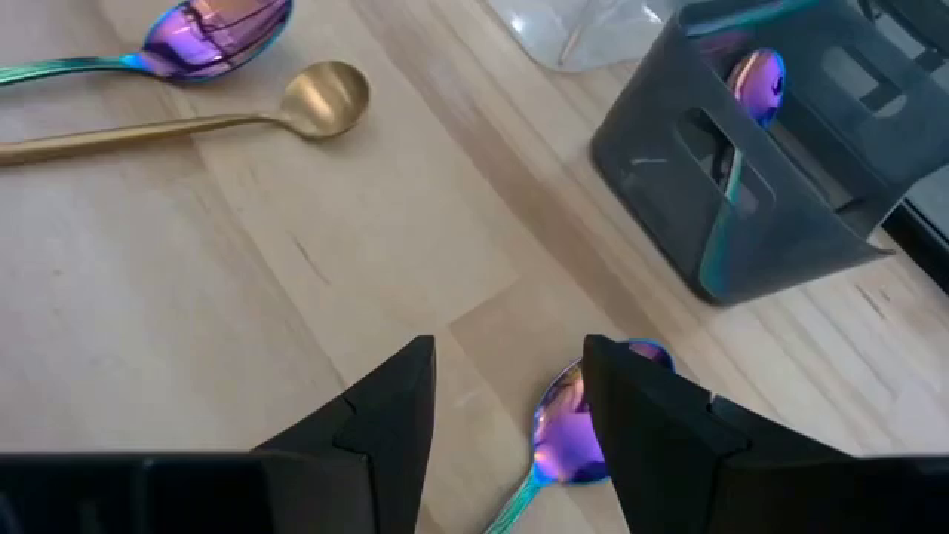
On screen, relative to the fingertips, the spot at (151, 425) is lower.
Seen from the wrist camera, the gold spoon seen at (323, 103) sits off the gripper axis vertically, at 1.9 inches up.
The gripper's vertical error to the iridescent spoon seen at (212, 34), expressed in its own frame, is 3.0 inches up.
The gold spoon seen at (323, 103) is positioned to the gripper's left.
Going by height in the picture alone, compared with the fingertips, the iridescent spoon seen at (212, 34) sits higher.
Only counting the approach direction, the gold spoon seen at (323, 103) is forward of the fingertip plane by 4.8 inches.
